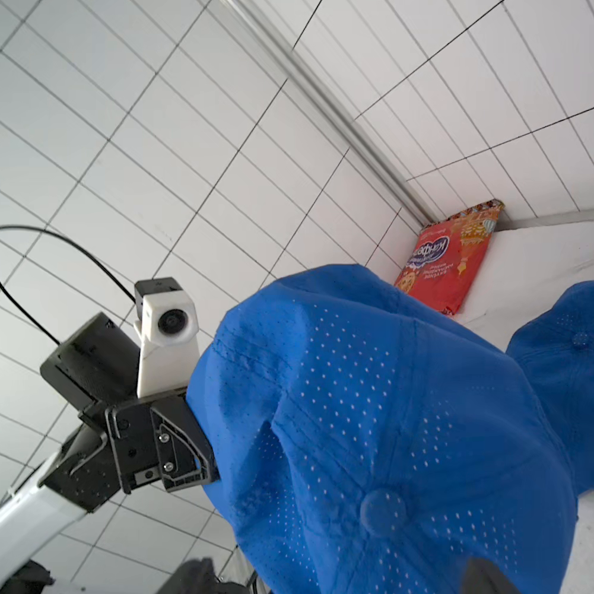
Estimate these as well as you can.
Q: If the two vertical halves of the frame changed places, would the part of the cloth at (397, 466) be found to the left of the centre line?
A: yes
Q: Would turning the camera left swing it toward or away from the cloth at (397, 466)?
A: away from
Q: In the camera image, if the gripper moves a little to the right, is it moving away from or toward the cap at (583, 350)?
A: toward
